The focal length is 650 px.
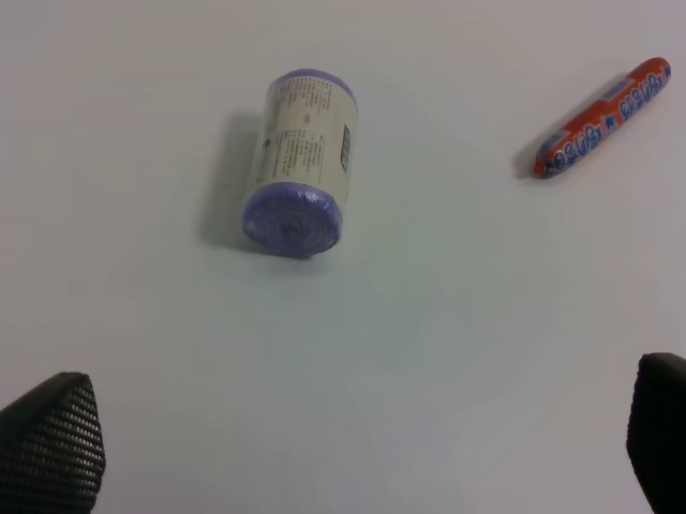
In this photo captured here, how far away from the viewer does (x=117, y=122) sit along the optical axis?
1.531 feet

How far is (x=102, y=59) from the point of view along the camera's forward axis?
49.8 cm

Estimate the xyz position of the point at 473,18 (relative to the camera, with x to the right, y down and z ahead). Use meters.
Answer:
(0.109, -0.206, 0.566)

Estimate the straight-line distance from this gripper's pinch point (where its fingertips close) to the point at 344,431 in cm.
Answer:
25.3

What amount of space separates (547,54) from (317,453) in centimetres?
38.6

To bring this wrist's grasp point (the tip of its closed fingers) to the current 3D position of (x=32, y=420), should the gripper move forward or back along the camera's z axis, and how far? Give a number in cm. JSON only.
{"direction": "back", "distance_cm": 2.1}

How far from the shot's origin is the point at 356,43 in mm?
536

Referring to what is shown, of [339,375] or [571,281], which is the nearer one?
[339,375]

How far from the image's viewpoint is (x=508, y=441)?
0.369 meters

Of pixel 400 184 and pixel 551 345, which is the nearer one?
pixel 551 345

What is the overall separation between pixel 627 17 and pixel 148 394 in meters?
0.515

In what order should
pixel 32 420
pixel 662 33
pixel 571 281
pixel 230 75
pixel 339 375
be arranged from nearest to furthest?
pixel 32 420
pixel 339 375
pixel 571 281
pixel 230 75
pixel 662 33

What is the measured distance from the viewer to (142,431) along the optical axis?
0.353m

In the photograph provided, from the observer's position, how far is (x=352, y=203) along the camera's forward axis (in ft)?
1.473

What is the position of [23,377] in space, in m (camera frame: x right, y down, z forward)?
(-0.177, 0.065, 0.362)

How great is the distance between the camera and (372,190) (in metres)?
0.458

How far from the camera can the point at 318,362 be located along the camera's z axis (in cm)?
38.4

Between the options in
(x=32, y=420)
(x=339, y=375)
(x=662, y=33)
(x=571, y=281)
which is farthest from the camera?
(x=662, y=33)

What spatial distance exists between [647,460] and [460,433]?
0.263 m

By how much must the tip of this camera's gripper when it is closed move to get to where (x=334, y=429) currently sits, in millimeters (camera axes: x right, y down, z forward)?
(-10, 67, 243)

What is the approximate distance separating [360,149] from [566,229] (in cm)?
15.5

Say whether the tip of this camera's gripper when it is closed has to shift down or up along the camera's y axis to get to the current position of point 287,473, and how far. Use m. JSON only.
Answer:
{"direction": "down", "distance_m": 0.086}

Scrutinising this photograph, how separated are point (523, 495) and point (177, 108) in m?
0.346

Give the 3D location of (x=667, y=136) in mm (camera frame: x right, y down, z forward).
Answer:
(249, -95, 513)

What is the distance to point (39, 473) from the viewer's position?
100 millimetres

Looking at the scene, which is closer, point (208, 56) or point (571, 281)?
point (571, 281)

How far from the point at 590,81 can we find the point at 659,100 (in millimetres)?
57
